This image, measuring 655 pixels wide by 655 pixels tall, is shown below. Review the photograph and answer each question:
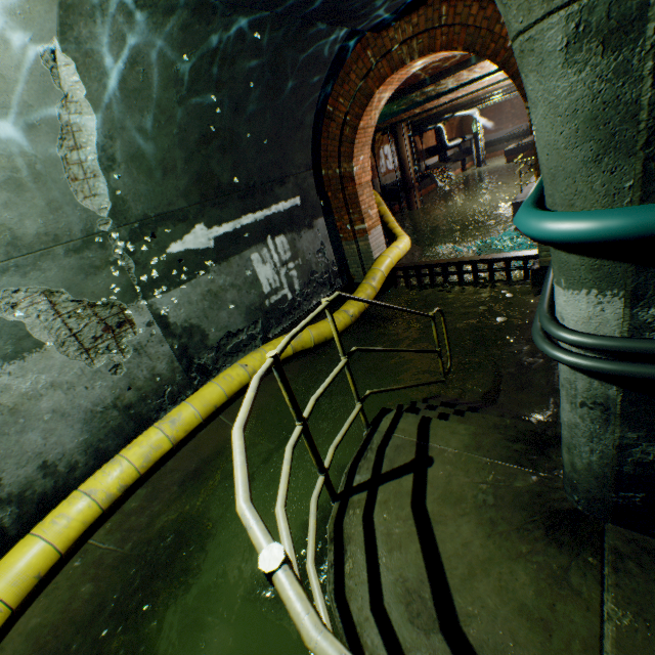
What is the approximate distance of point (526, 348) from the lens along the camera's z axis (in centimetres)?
433

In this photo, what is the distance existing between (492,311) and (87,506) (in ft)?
20.5

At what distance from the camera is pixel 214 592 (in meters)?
3.02

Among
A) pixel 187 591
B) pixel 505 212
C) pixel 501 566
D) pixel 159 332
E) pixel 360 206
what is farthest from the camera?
pixel 505 212

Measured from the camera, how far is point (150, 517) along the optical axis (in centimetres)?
375

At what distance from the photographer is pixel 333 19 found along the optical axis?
4188 millimetres

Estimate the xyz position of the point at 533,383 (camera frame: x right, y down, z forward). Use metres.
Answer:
(2.28, 0.62, 3.62)

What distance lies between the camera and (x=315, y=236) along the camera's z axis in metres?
7.00

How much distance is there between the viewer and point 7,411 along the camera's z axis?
3.27m

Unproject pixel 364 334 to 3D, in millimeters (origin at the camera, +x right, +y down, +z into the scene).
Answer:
(729, 130, 6391)

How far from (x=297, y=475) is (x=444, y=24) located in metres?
6.49

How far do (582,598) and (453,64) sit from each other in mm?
11419

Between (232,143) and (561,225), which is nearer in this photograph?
(561,225)

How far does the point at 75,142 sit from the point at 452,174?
37.7m

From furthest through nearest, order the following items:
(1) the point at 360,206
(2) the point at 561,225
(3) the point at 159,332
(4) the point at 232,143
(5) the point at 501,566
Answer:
(1) the point at 360,206
(4) the point at 232,143
(3) the point at 159,332
(5) the point at 501,566
(2) the point at 561,225

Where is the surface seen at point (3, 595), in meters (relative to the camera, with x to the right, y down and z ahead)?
(-2.74, 2.26, 2.77)

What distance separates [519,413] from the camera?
3.22 m

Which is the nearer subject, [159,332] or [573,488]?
[573,488]

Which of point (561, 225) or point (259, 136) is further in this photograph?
point (259, 136)

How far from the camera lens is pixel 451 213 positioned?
3406cm

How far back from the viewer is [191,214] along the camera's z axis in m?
4.78

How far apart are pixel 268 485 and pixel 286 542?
2.80 metres

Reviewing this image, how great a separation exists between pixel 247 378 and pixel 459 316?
13.1ft
